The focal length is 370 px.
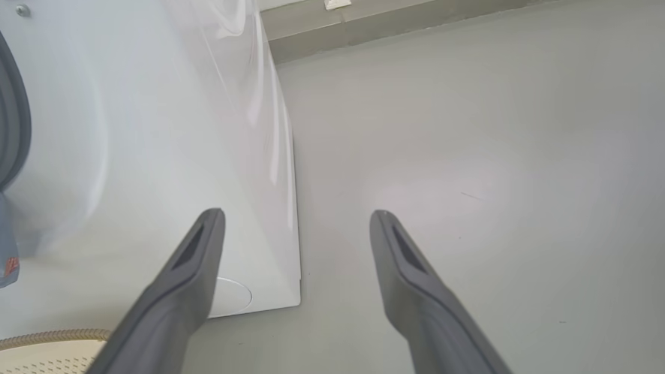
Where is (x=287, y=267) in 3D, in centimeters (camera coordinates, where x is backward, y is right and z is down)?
(-40.9, -4.9, 8.9)

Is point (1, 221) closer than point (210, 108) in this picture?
No

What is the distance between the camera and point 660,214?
487 millimetres

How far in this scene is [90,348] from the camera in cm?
37.6

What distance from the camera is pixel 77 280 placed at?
1.261 feet

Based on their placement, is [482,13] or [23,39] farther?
[482,13]

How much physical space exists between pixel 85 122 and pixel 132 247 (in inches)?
5.76

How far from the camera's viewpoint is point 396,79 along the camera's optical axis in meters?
0.767

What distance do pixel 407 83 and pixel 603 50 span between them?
0.354 metres

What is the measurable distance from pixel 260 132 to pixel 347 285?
0.236 m

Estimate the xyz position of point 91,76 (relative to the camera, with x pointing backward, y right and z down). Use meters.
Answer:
(-0.218, -0.157, -0.072)

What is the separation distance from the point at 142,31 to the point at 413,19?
30.33 inches

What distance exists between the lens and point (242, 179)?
0.969 ft

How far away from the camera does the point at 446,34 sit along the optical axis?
0.835m

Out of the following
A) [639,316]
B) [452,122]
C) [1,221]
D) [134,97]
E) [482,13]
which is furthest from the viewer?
[482,13]

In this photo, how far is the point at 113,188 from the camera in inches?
11.22

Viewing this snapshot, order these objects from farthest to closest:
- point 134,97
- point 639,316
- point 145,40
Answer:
point 639,316, point 134,97, point 145,40

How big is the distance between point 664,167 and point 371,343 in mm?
460

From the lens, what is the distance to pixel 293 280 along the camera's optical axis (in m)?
0.438

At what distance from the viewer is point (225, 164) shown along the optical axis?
0.910 feet

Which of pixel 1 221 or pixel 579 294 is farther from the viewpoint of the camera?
pixel 579 294

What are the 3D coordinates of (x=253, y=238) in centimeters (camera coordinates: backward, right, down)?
(-35.5, -7.6, 5.0)

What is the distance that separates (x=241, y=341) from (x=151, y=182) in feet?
0.916
